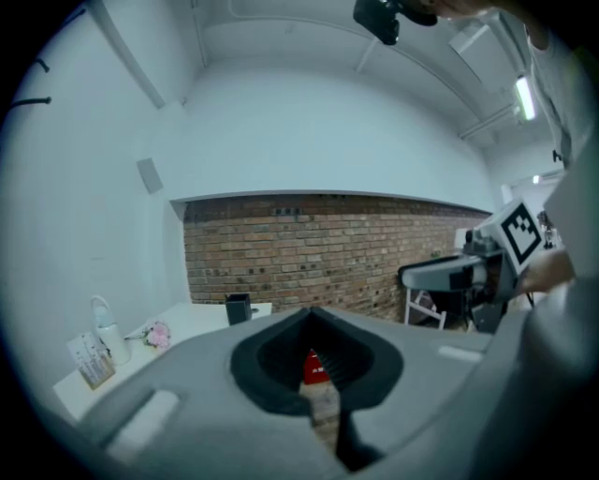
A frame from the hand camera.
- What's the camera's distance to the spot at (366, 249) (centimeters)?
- It's about 103.2 cm away.
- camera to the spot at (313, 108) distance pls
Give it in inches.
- It's roughly 32.6 in from the lens.
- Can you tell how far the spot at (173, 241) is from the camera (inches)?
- It's roughly 28.7 in from the lens.
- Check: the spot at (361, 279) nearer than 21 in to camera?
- Nope.
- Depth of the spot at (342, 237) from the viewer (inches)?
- Roughly 39.6 in from the viewpoint.
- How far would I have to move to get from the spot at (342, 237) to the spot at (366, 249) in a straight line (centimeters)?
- It's about 22.7 cm.
